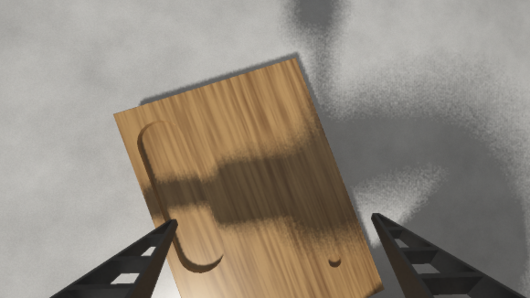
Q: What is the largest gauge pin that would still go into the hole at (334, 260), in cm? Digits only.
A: 0.9
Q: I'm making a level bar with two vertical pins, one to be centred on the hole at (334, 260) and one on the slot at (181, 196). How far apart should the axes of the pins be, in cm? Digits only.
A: 10.6
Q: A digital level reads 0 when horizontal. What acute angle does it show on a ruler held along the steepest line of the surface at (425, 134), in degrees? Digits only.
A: 0
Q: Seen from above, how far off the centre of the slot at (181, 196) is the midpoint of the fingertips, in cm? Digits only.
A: 5.6
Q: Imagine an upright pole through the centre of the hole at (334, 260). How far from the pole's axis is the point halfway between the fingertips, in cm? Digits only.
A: 5.4
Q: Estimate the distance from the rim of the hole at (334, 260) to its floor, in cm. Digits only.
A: 0.3
